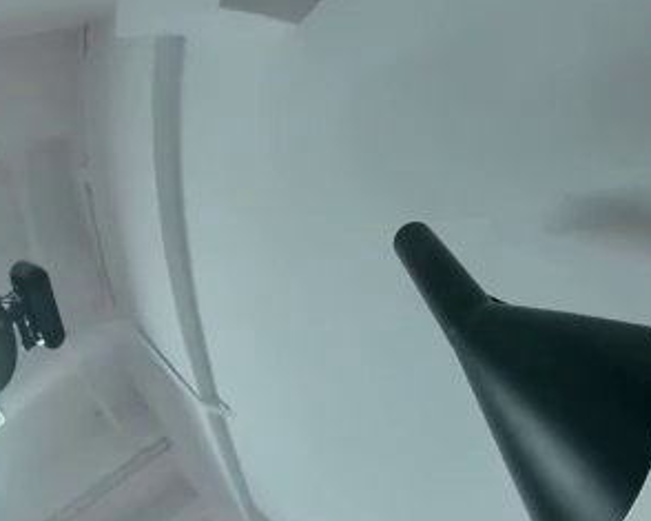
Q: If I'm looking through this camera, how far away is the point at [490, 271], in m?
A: 0.369 meters or so.
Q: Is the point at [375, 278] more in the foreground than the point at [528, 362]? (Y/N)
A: N
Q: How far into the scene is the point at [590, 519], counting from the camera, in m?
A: About 0.074 meters from the camera.
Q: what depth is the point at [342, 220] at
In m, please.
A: That's 0.537 meters.
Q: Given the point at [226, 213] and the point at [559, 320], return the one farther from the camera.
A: It's the point at [226, 213].
